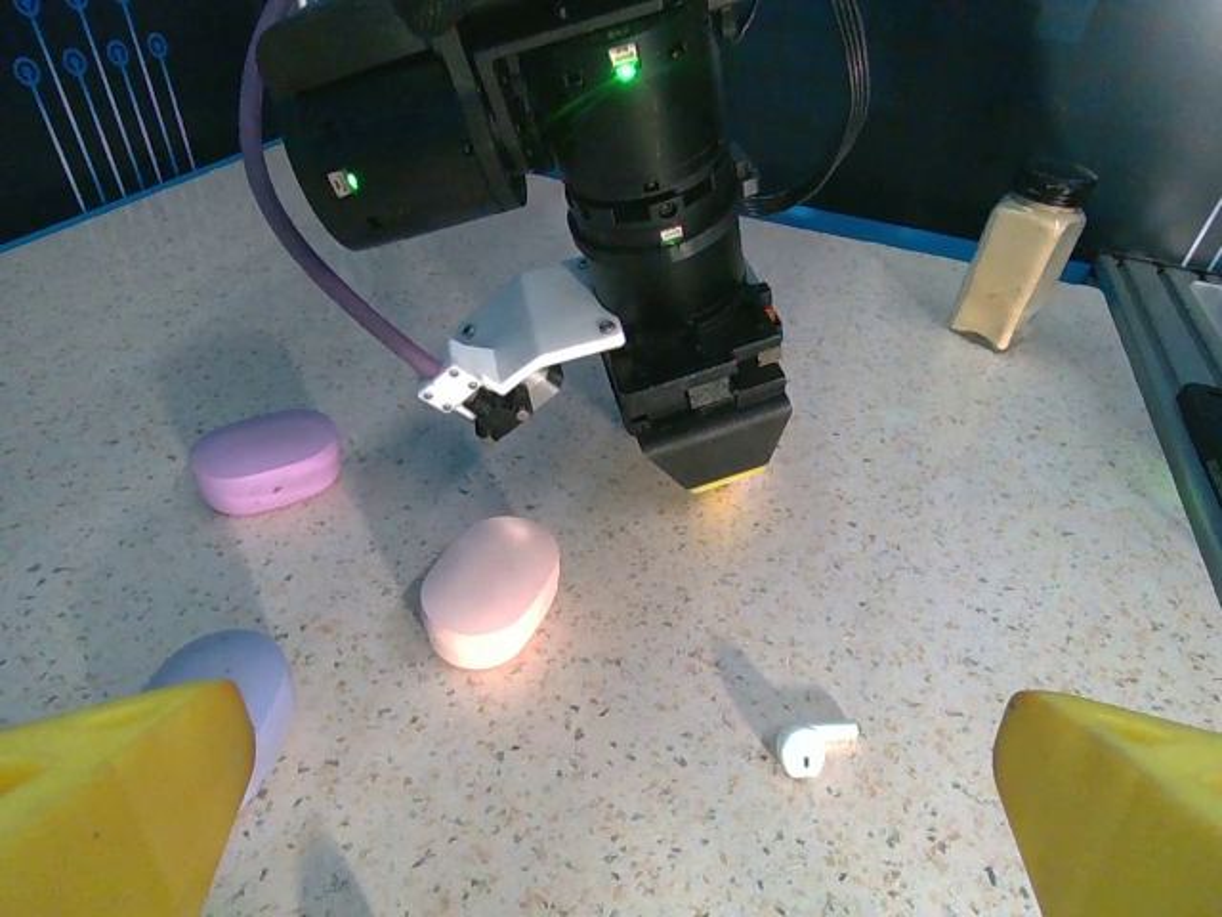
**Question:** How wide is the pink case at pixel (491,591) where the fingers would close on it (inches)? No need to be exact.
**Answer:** I'd put it at 2 inches.

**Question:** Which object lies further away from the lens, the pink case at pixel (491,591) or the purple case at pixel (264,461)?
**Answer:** Farther: the purple case

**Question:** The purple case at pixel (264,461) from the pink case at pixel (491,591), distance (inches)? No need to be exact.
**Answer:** Around 5 inches, point to point.

